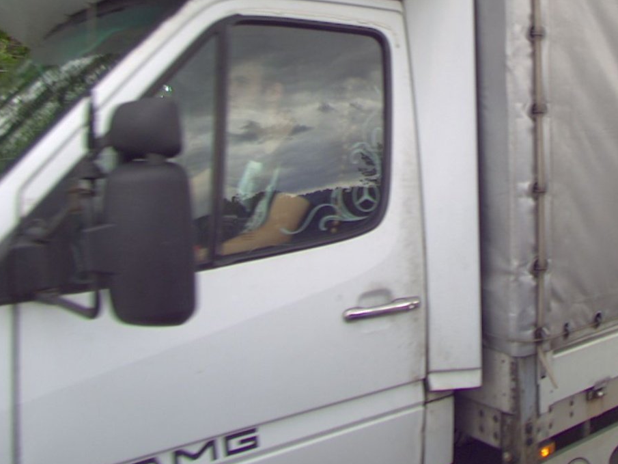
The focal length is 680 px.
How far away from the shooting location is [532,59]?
1.95m

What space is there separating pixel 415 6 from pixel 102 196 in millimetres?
1027

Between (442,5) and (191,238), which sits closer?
(442,5)

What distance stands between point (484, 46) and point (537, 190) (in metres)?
0.45

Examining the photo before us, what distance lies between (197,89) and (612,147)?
3.89 feet

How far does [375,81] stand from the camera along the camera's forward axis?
7.84ft

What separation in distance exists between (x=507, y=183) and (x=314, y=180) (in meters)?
0.66

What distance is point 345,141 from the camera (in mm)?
2180

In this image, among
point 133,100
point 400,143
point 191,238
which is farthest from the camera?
point 191,238

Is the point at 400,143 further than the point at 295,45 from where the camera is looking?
Yes

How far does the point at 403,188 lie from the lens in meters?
2.17

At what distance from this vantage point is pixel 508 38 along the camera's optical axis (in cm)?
197

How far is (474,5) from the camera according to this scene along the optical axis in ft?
6.73

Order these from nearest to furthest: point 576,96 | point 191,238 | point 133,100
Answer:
point 133,100
point 576,96
point 191,238

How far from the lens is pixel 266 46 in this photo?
169 centimetres

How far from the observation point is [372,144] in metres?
2.29

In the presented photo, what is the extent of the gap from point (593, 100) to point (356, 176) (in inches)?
30.7

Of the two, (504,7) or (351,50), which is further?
(351,50)

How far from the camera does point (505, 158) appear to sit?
6.94 feet

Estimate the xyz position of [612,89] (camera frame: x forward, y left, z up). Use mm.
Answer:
(1856, -884, 394)

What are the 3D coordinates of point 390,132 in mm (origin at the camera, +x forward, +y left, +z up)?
(2237, -273, 316)

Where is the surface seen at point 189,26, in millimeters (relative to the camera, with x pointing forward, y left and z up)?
(1839, 315, 527)

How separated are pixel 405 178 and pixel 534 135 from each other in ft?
1.37
